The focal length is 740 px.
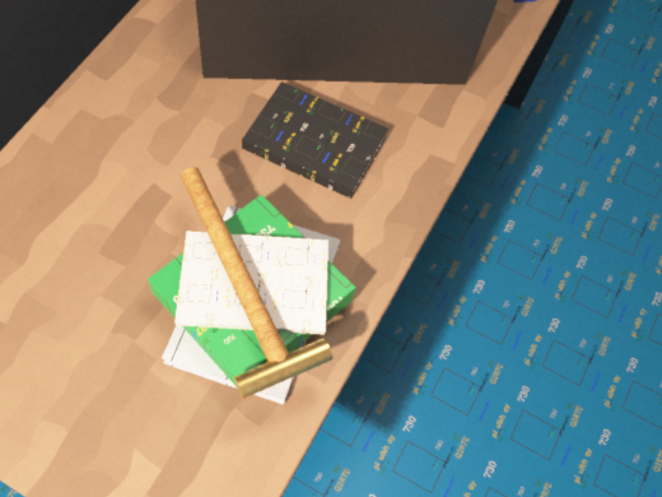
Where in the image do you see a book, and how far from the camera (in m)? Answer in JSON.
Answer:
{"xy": [315, 139], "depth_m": 1.055}

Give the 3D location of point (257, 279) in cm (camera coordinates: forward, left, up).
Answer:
(89.1, 8.9, -3.8)

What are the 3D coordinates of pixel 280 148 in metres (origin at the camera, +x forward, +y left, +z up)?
(1.043, 0.071, 0.140)

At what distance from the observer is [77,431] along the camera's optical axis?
85.9 cm

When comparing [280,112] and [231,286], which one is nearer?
[231,286]

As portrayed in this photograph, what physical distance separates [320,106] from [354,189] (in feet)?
0.456

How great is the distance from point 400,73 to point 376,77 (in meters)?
0.036

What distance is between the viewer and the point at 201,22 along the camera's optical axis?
40.01 inches

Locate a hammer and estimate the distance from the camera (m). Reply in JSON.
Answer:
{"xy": [251, 302], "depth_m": 0.849}

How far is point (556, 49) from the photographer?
222.9cm

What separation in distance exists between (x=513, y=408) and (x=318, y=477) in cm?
47.3

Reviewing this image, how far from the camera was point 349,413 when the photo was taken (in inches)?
65.71

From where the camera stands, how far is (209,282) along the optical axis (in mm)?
884

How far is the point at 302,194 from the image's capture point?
1.038 m

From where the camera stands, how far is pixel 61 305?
3.051 feet

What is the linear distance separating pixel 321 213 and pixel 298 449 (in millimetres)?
325

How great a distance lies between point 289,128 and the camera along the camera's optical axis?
1.061 meters
